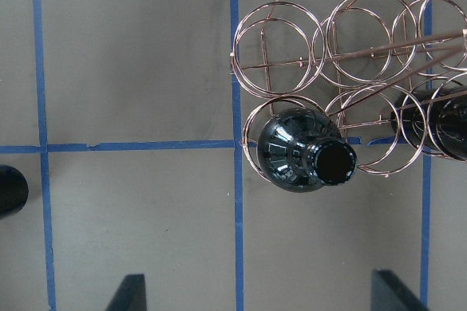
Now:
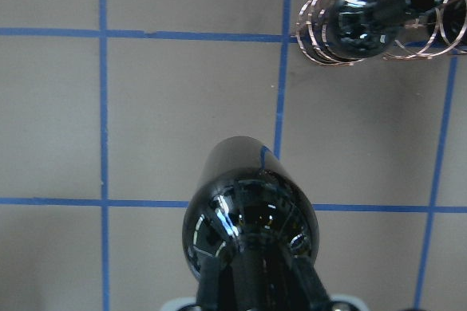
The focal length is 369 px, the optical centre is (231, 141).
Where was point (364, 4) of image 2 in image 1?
[292, 140]
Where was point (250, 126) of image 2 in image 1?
[206, 238]
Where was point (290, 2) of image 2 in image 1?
[239, 106]
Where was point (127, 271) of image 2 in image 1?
out of view
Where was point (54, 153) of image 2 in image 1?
out of view
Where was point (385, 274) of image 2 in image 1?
out of view
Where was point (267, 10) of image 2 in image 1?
[217, 115]
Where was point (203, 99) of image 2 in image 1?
[153, 212]
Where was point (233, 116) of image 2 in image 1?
[187, 228]
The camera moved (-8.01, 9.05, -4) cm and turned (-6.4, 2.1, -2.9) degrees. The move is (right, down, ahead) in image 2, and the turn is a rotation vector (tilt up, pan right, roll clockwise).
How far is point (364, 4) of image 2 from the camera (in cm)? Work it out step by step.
Same point in image 1: (292, 140)
Lens distortion: small
Corrected for the turn = (292, 140) rotated by (6.4, -2.1, 2.9) degrees = (280, 101)
Disparity in y = 101 − 4 = 97 px
Pixels from centre = 101 − 141 = -40 px
Depth = (focal length × move down − pixels from centre × move ahead) / disparity = (369 × 9.05 − (-40) × (-4)) / 97 = (3339.45 − 160) / 97 = 3179.45 / 97 = 32.8 cm
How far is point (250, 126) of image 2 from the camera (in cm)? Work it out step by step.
Same point in image 1: (206, 238)
Lens distortion: small
Corrected for the turn = (206, 238) rotated by (6.4, -2.1, 2.9) degrees = (189, 194)
Disparity in y = 194 − 126 = 68 px
Pixels from centre = 194 − 141 = 53 px
Depth = (focal length × move down − pixels from centre × move ahead) / disparity = (369 × 9.05 − 53 × (-4)) / 68 = (3339.45 − (-212)) / 68 = 3551.45 / 68 = 52.2 cm
